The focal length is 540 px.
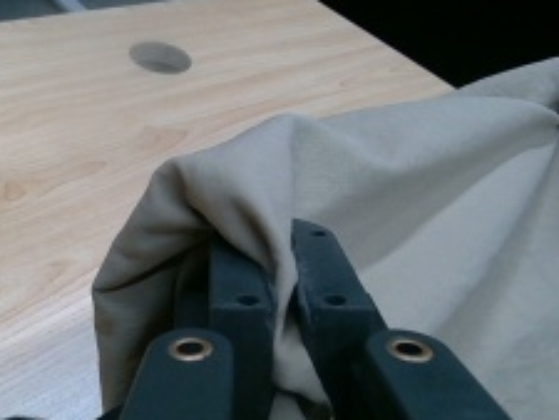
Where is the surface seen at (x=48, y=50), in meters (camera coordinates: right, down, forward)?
(-0.174, -0.120, 0.392)

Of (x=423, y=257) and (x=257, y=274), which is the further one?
(x=423, y=257)

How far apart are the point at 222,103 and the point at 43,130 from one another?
0.448ft

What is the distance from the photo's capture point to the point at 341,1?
46.88 inches

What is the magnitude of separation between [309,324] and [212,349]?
1.7cm

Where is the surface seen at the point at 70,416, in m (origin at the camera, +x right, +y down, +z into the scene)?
(-0.084, 0.083, 0.205)

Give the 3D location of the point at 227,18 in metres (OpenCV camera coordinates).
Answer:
(-0.051, -0.182, 0.521)

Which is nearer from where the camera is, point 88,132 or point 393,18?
point 88,132

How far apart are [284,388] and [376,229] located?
0.224ft

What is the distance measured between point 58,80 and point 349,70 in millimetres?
262

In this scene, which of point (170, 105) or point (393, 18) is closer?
point (170, 105)

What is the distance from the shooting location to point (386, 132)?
0.155 meters

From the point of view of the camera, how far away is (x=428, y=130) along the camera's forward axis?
0.168m

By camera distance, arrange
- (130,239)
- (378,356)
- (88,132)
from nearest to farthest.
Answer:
(378,356) → (130,239) → (88,132)

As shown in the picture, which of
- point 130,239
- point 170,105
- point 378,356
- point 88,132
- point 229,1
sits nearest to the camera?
point 378,356

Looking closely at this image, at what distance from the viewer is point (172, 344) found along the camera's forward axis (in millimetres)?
71

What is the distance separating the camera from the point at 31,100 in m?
0.342

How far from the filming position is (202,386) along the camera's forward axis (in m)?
0.063

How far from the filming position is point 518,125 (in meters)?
0.198

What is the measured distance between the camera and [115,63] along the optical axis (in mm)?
406

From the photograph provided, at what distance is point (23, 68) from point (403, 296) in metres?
0.336

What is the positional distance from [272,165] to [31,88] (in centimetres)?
31.2

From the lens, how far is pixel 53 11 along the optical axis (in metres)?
1.736
